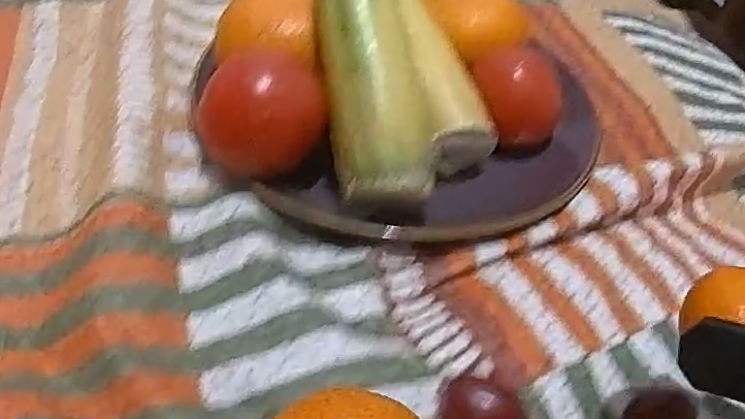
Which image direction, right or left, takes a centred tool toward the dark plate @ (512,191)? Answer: right
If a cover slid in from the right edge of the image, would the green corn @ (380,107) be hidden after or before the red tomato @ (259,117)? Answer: before
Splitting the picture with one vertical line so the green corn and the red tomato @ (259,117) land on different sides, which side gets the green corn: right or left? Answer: right
